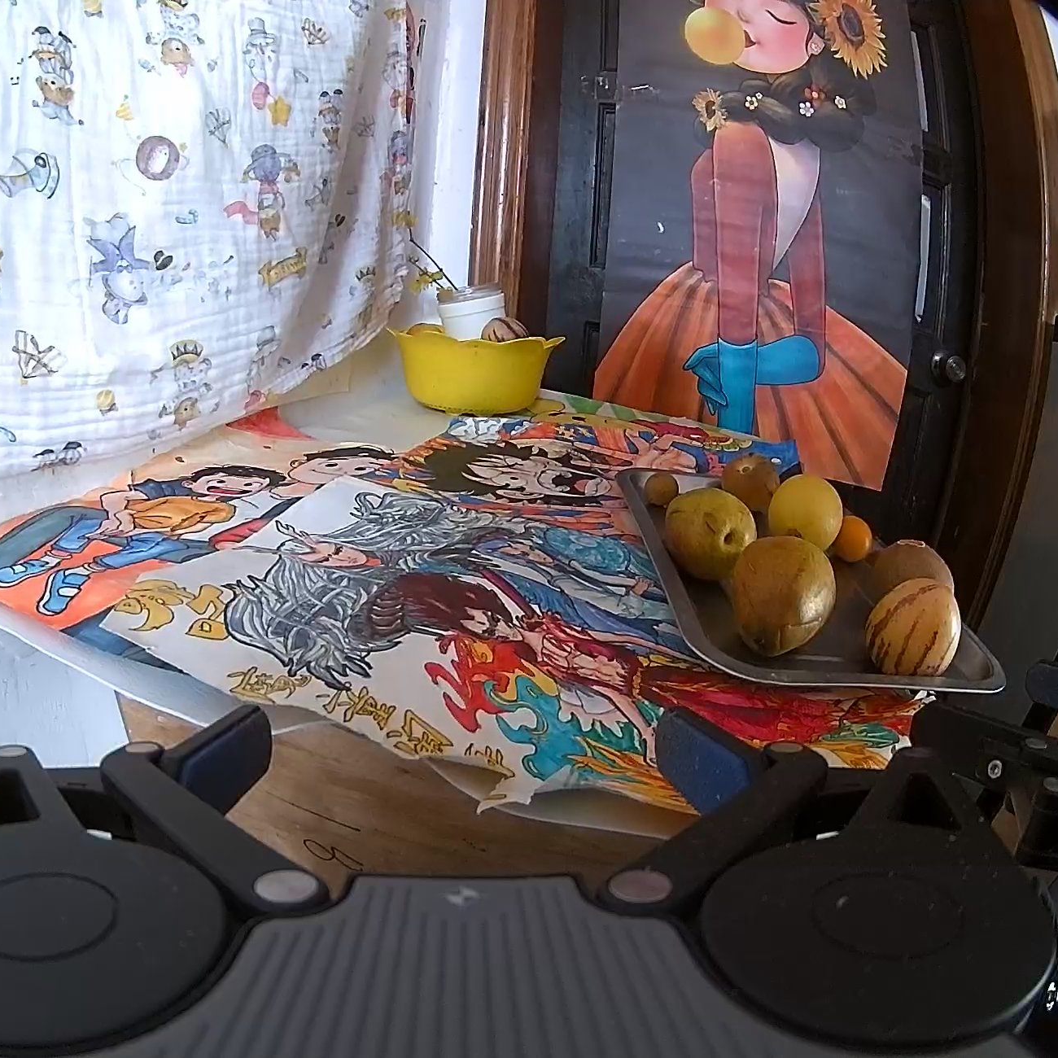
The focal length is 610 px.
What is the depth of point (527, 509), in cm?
42.5
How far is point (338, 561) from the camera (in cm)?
31.7
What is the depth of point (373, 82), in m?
0.534
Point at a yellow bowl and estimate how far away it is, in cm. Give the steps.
Position in the image: (451, 376)
Opposite edges: (404, 369), (542, 378)
Apparent size = √((542 - 404)² + (378 - 369)²) = 138 px
Real size ≈ 16.6 cm
Depth = focal length × real size / apparent size = 610 × 16.6 / 138 = 73.4 cm
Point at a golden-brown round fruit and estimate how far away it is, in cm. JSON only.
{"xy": [781, 585], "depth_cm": 24.0}
